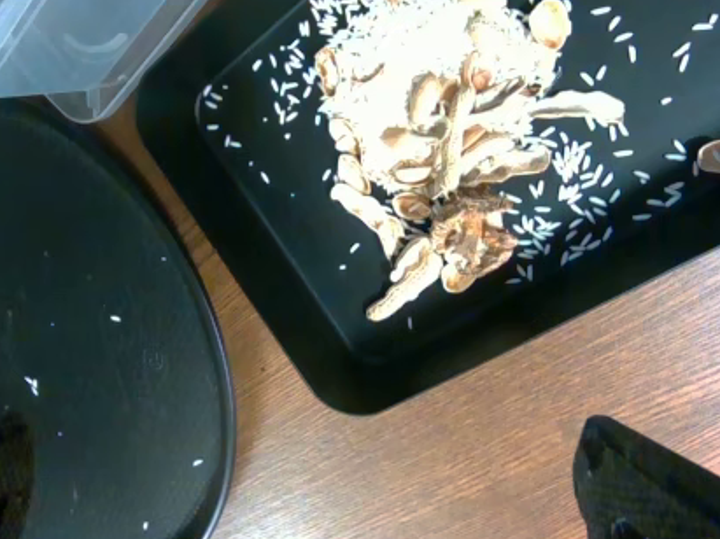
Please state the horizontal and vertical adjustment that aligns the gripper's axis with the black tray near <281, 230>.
left by 12 millimeters, then down by 48 millimeters
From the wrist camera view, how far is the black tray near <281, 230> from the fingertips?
203 millimeters
